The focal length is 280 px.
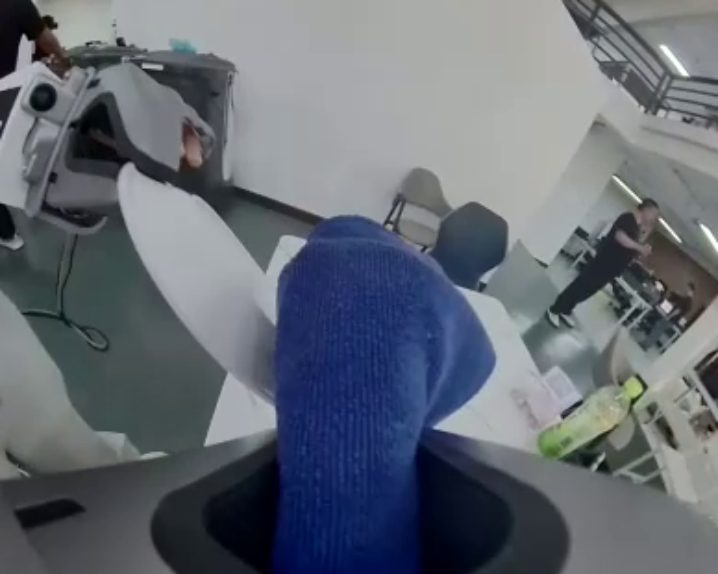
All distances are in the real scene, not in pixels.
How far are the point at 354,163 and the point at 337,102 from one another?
1.490 feet

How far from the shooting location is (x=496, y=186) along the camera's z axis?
200.9 centimetres

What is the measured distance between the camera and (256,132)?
1.871 meters

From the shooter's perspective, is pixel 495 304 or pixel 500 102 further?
pixel 500 102

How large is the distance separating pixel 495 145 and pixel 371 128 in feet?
3.021

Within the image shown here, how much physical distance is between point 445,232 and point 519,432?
136.2cm

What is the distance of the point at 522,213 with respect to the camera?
2127 millimetres

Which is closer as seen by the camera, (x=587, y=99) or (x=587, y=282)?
(x=587, y=99)

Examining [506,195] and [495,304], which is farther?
[506,195]

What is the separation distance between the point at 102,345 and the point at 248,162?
164.5cm

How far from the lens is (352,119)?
1.795 m

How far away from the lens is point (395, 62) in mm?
1544

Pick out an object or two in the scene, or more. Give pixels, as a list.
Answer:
- blue cloth (356, 428)

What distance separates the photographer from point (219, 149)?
1593 mm

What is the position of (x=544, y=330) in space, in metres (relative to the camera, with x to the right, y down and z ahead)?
(1.996, 0.463, 2.659)

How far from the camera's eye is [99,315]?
3.640 ft

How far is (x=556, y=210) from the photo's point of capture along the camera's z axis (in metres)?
4.415

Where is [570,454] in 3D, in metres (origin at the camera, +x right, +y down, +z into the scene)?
(0.321, 0.253, 0.324)
